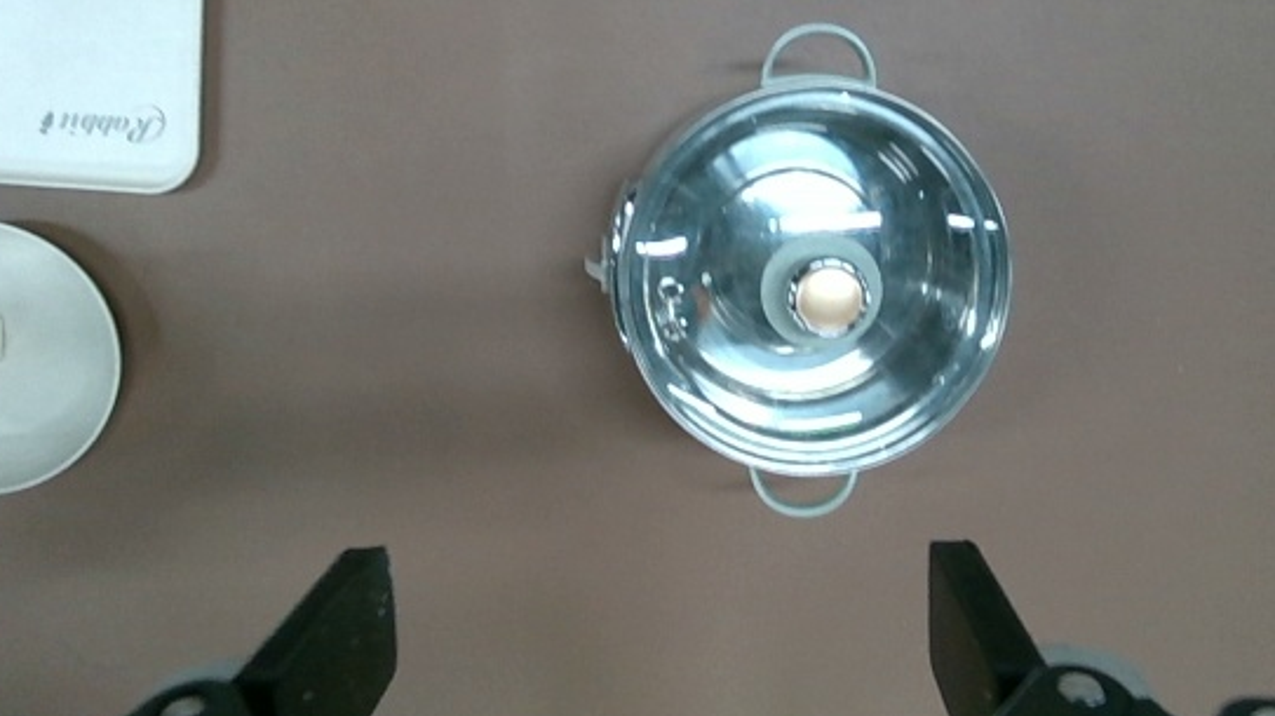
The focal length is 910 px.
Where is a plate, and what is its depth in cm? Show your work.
Position in the image: (24, 390)
Edges: (43, 238), (43, 482)
Span in pixels = 482 − 238 = 244 px
True span ≈ 17.6 cm
Distance = focal length × true span / span in pixels = 910 × 17.6 / 244 = 65.6 cm
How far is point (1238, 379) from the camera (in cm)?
70.6
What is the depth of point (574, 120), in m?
0.67
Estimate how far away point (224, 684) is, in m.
0.11
